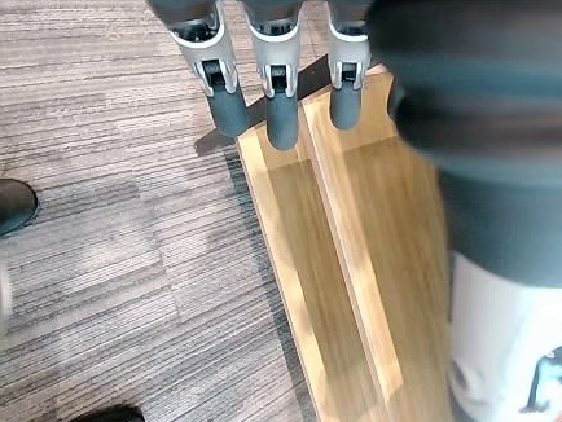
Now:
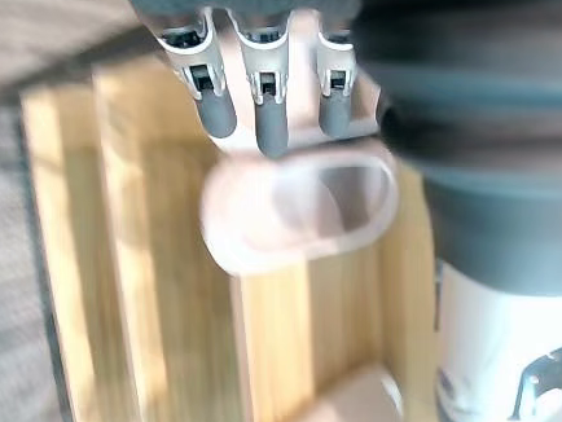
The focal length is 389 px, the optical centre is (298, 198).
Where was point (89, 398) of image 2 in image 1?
[325, 390]
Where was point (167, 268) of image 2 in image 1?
[388, 268]
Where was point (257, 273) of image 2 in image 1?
hidden
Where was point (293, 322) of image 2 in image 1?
hidden
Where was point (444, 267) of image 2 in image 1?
on the gripper
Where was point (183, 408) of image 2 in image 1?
[425, 404]
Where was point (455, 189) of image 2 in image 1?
on the gripper
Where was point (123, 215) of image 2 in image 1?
[344, 222]
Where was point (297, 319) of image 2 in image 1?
hidden
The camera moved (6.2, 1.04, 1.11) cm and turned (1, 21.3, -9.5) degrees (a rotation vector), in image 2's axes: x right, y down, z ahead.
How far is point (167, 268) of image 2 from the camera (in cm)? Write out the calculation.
In image 1: (388, 268)
Lens distortion: small
Without the rotation = (388, 268) rotated by (-1, -21.3, 9.5) degrees = (229, 276)
Shift in x = 229 - 167 = 62 px
Pixels from centre = 229 - 298 = -69 px
Depth = (focal length * move right - pixels from centre * move ahead) / shift = (389 * 6.2 - (-69) * 1.11) / 62 = (2411.8 - (-76.59)) / 62 = 2488.39 / 62 = 40.1 cm
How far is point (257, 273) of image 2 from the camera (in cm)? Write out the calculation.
In image 1: hidden, so can't triangulate
Depth: about 27.9 cm
